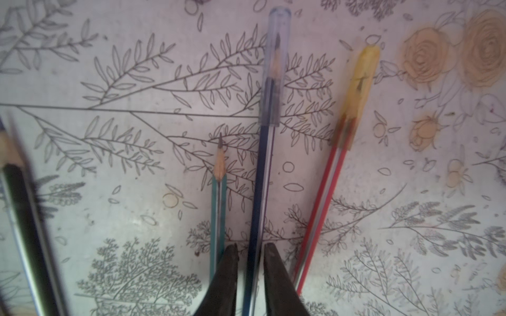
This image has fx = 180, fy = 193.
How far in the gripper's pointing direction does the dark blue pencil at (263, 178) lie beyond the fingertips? 1.4 centimetres
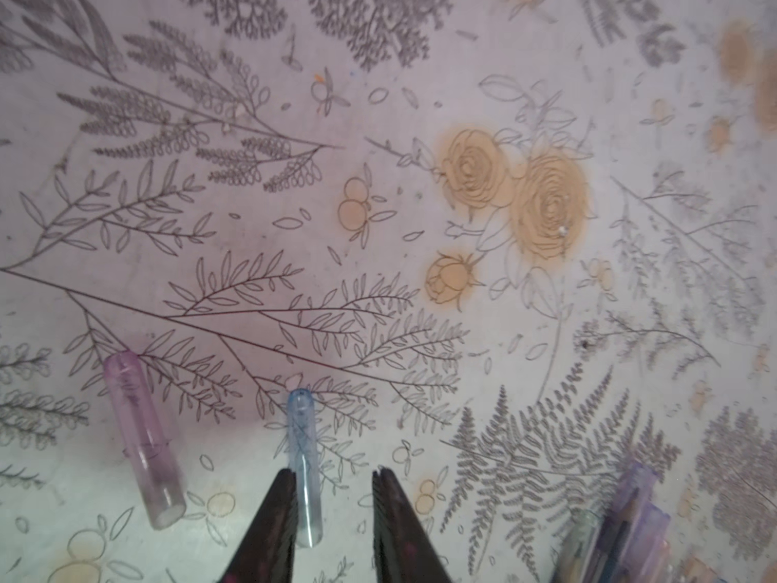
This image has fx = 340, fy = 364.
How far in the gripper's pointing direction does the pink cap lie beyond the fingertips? 0.6 centimetres
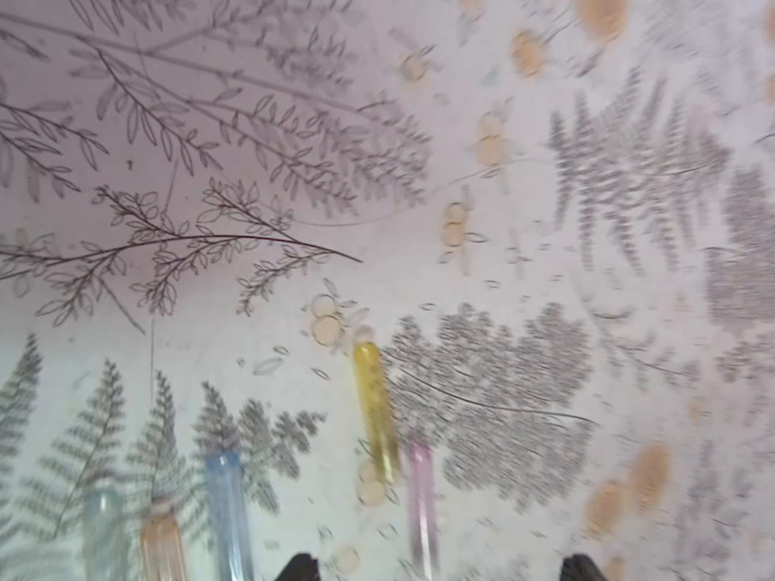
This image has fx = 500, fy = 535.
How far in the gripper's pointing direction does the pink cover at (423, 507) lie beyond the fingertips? 7.3 centimetres
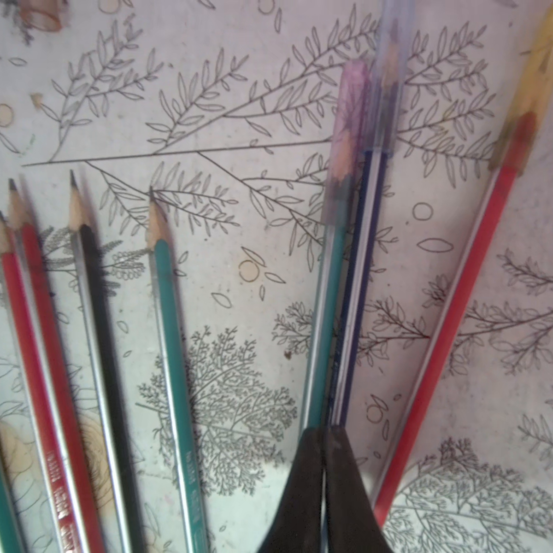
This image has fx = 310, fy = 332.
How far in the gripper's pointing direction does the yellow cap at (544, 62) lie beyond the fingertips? 5.0 centimetres
